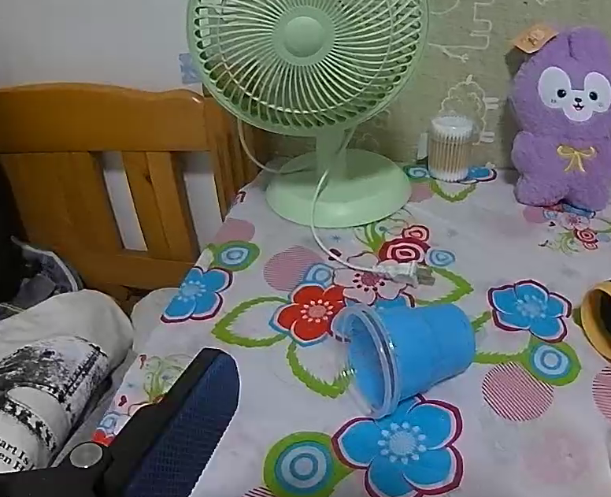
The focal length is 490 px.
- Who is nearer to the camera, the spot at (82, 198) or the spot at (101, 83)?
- the spot at (101, 83)
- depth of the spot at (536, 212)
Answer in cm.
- 52 cm
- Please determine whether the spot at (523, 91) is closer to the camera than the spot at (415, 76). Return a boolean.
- true
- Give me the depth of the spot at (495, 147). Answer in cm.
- 60 cm
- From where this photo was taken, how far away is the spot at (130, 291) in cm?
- 89 cm
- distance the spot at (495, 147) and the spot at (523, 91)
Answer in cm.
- 12 cm
